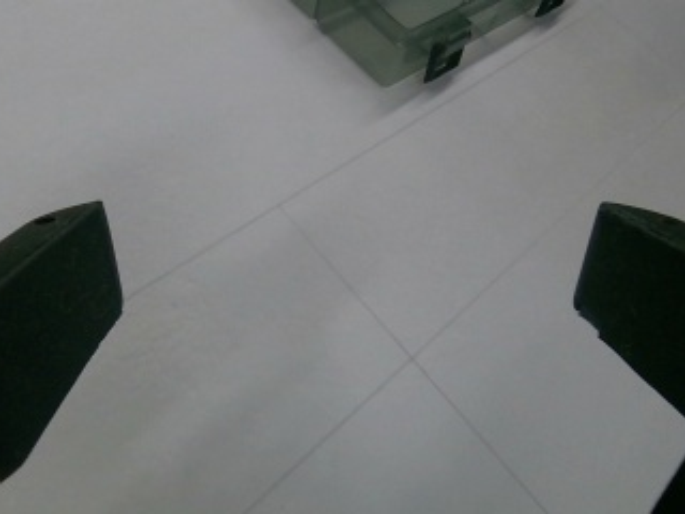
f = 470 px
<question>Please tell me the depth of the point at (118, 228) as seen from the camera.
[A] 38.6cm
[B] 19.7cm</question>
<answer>[B] 19.7cm</answer>
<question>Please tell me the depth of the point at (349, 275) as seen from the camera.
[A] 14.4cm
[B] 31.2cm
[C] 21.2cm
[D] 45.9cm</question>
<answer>[C] 21.2cm</answer>
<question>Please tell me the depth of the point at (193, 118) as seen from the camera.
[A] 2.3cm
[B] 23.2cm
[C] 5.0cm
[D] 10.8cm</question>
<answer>[B] 23.2cm</answer>
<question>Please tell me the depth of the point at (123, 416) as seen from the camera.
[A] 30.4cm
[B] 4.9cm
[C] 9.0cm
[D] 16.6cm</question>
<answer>[D] 16.6cm</answer>
